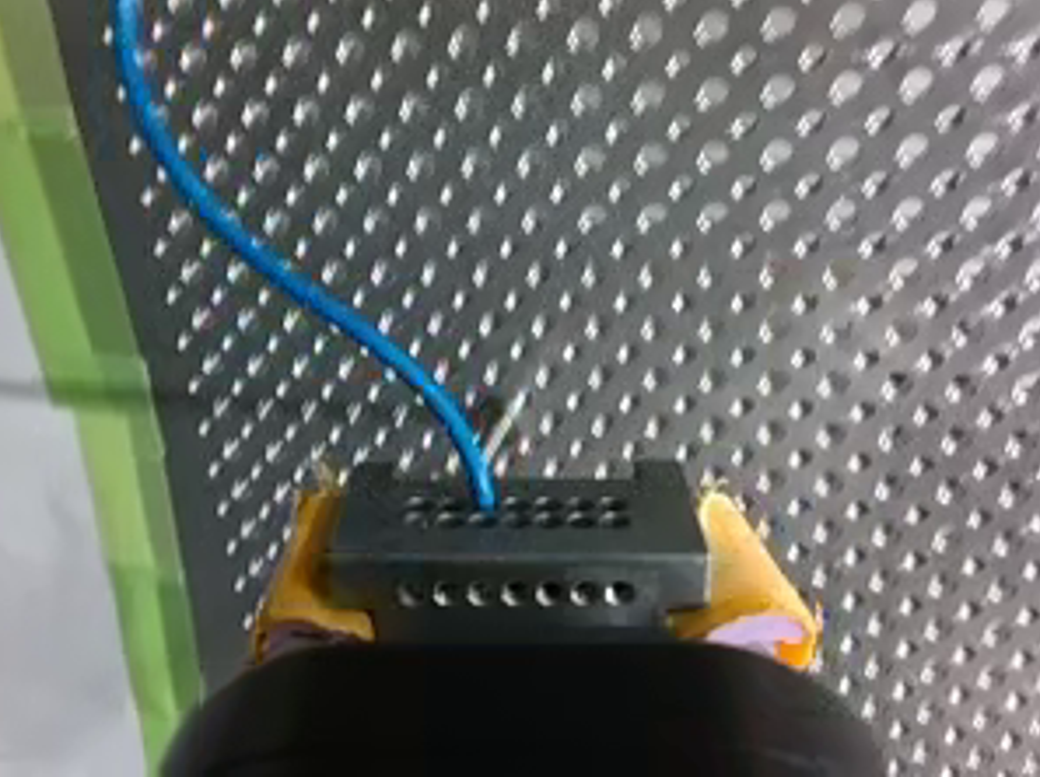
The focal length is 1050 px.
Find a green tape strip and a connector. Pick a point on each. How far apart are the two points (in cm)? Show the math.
Green tape strip: pixel (82, 288), depth ~ 43.0 cm
Connector: pixel (523, 544), depth ~ 11.1 cm
Difference across the image ~ 18.1 cm
Depth difference = 43.0 - 11.1 = 31.9 cm
Distance = sqrt(difference across the image**2 + depth difference**2) = sqrt(18.1**2 + 31.9**2) = 36.7 cm
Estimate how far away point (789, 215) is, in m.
0.34
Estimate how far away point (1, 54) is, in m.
0.39
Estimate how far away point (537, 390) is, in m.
0.39
